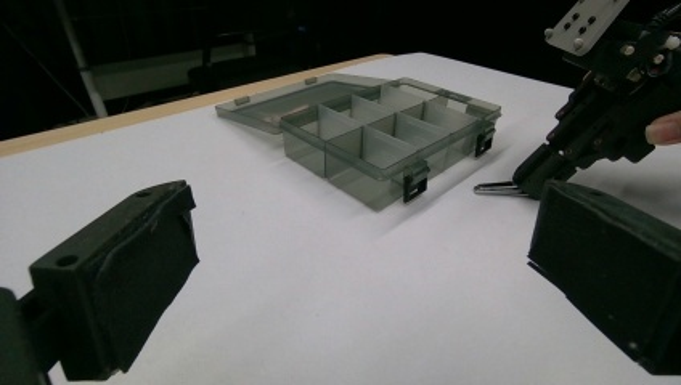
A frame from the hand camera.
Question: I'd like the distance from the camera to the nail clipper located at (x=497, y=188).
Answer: It's about 31 cm away.

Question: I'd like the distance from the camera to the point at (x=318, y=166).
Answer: It's about 32 cm away.

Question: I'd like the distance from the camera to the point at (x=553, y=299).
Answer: It's about 22 cm away.

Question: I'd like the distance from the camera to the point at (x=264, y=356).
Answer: It's about 18 cm away.

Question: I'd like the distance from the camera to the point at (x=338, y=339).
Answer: It's about 19 cm away.

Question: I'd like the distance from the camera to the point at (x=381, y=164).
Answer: It's about 32 cm away.

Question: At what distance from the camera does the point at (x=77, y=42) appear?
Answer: The camera is 129 cm from the point at (x=77, y=42).

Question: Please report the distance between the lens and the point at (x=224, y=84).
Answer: Looks like 118 cm.

